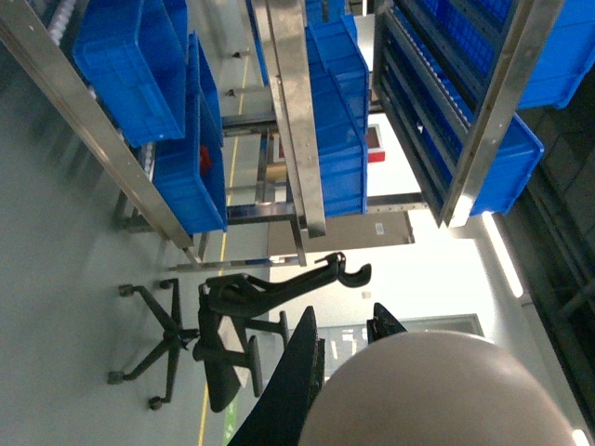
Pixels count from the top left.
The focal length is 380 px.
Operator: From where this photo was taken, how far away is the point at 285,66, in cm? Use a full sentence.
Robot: The point at 285,66 sits 92.2 centimetres from the camera.
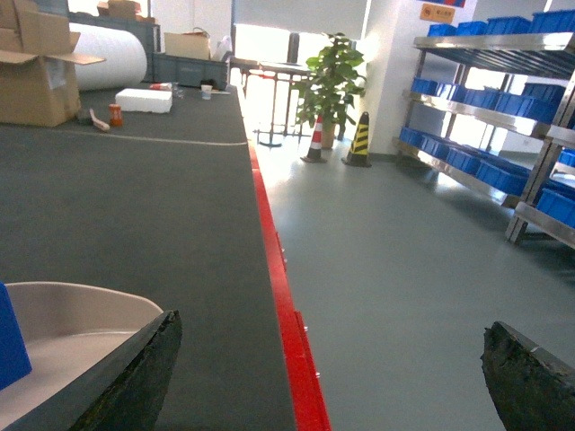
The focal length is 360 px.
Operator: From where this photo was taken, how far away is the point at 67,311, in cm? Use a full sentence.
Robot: The point at 67,311 sits 31.9 centimetres from the camera.
